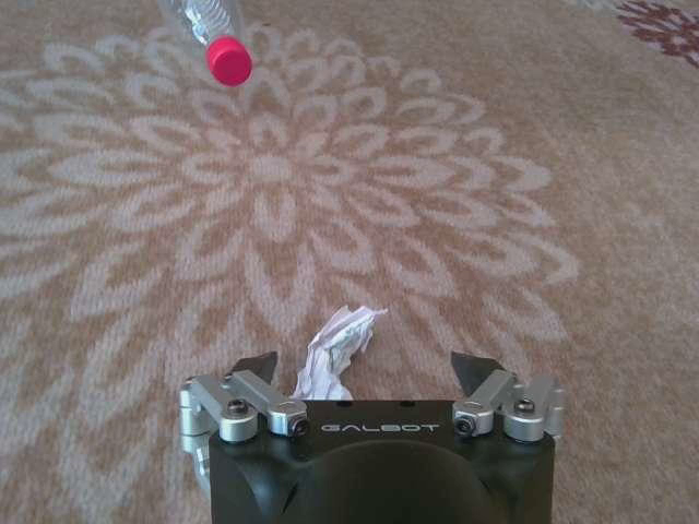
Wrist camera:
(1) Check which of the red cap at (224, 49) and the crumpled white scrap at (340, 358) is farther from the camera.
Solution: the red cap
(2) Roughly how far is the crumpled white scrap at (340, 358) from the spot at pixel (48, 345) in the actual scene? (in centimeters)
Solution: 14.5 centimeters
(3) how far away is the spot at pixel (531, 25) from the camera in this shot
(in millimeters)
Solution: 536 millimeters
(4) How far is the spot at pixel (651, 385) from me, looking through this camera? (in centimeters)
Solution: 24.8 centimeters
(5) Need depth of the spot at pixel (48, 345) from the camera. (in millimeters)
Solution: 209 millimeters
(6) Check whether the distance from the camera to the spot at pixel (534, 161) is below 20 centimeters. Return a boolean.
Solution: false
